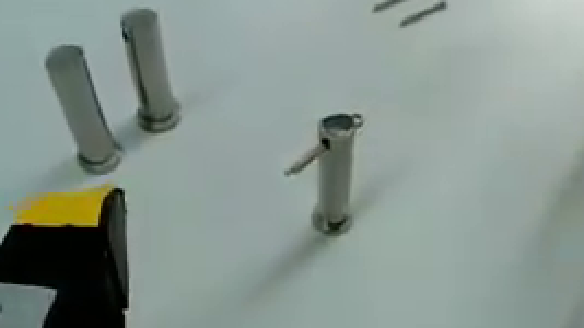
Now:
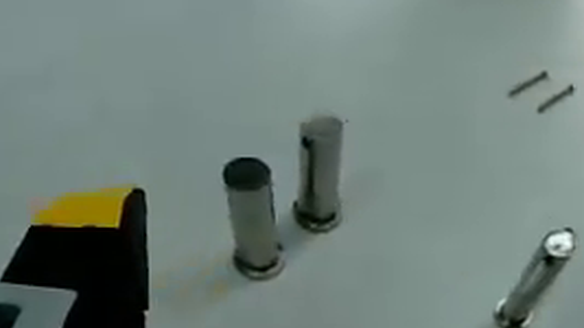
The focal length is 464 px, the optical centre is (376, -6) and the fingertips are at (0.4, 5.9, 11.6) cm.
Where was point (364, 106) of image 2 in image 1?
[235, 25]
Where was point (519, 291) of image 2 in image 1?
[324, 188]
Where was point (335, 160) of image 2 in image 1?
[159, 55]
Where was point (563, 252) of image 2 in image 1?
[342, 135]
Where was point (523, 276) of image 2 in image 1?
[318, 165]
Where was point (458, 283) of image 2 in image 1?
[282, 185]
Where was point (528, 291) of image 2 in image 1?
[331, 188]
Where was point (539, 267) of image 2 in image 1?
[323, 154]
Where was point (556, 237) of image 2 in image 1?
[336, 120]
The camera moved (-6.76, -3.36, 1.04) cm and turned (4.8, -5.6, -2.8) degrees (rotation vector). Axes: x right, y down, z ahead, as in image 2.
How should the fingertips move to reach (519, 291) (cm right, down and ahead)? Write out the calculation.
Match in image 1: (324, 188)
Lens distortion: too large to triangulate
Depth ≈ 15.7 cm
Right of the camera ≈ 5.9 cm
Down from the camera ≈ 12.4 cm
From the fingertips = (right, down, depth) - fingertips = (5.9, 12.4, 15.7) - (0.4, 5.9, 11.6) = (5.5, 6.5, 4.1) cm
Between the fingers? no
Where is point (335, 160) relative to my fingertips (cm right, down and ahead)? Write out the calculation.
Match in image 1: (159, 55)
Lens distortion: too large to triangulate
Depth ≈ 19.8 cm
Right of the camera ≈ -1.8 cm
Down from the camera ≈ 7.5 cm
From the fingertips = (right, down, depth) - fingertips = (-1.8, 7.5, 19.8) - (0.4, 5.9, 11.6) = (-2.2, 1.6, 8.2) cm
Between the fingers? no
